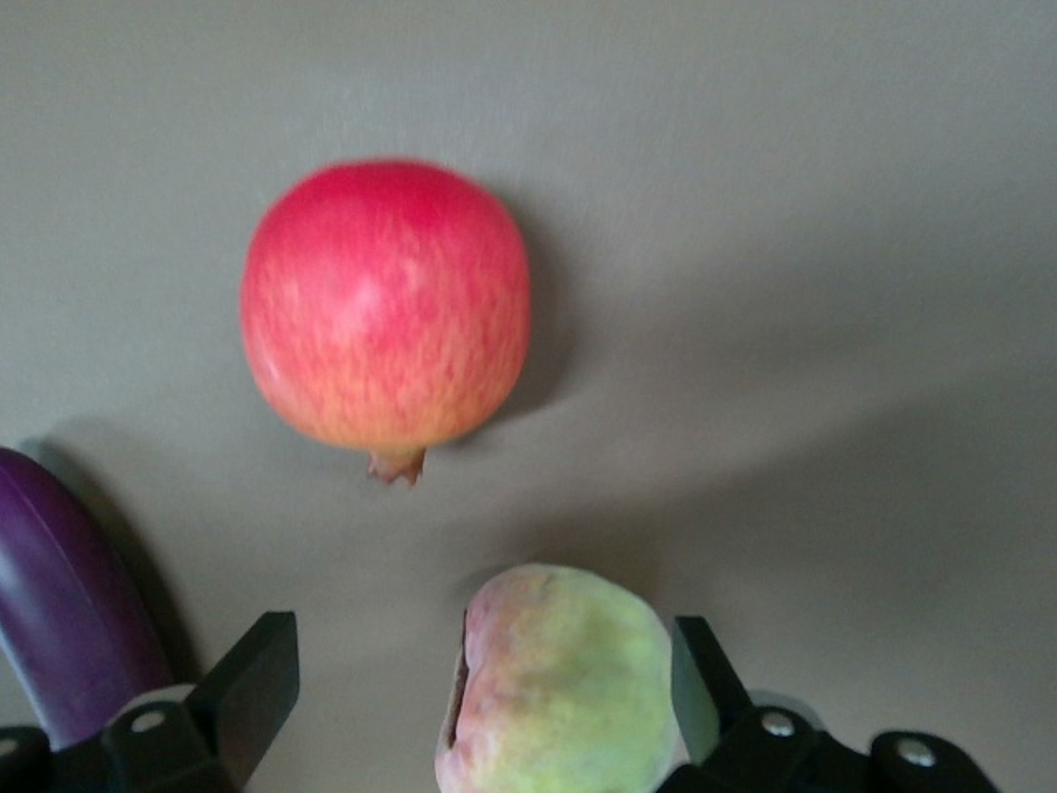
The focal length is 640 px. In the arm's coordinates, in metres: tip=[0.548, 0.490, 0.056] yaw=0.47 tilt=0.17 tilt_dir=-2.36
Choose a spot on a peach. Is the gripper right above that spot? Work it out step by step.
Peach: pixel (570, 686)
Where the gripper would land: (500, 608)
Gap right in the image ≈ 0.021 m
Gap up in the image ≈ -0.011 m
Image right, in the arm's axes = (cos(yaw), sin(yaw)) = (cos(0.47), sin(0.47)) = (0.892, 0.453)
Image up, in the arm's axes = (-sin(yaw), cos(yaw)) = (-0.453, 0.892)
Move = gap right * image right + gap up * image up = 0.021 * (0.892, 0.453) + (-0.011) * (-0.453, 0.892) = (0.024, 0.000) m
Goal = tip + move = (0.548, 0.490) + (0.024, 0.000) = (0.572, 0.490) m
Distance to move = sqrt(0.024^2 + 0.000^2) = 0.024 m
Lined up (within 0.02 m)? 0.024 >= 0.02, so no
